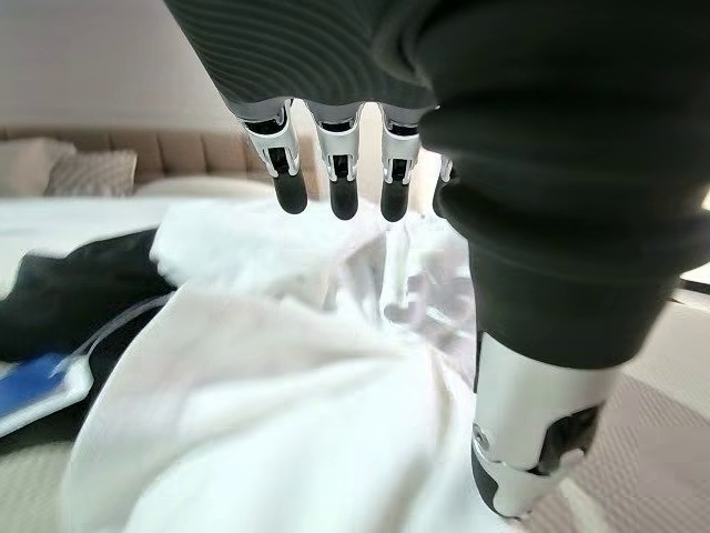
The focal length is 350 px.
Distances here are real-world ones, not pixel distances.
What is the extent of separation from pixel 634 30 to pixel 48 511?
0.168 m

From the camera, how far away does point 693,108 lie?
0.141 ft

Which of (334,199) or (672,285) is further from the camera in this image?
(334,199)

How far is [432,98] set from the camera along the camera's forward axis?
0.262ft

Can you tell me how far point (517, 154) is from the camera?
0.173 ft

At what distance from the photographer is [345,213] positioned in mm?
185

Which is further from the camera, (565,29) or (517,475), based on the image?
(517,475)

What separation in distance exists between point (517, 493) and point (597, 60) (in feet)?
0.269

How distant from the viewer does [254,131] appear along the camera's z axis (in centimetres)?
13.7

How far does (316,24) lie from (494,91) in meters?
0.036

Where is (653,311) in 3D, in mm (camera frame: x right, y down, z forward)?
(50, 5, 59)

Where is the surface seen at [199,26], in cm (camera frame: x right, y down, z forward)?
(-3.3, -5.2, 6.9)

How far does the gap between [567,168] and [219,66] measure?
0.077 meters

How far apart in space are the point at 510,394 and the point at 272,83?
0.289 ft

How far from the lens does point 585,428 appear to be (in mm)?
66

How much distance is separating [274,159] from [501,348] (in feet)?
0.435

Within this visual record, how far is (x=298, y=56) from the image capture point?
7.2 centimetres

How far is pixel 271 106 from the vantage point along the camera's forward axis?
0.118m

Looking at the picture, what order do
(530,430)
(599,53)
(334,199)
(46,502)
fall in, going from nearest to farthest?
(599,53) < (530,430) < (46,502) < (334,199)

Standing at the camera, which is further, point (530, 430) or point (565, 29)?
point (530, 430)

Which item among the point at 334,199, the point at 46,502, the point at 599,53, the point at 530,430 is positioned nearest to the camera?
the point at 599,53

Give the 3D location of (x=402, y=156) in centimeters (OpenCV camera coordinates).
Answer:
(1.8, -5.8, 15.5)

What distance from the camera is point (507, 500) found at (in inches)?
3.07
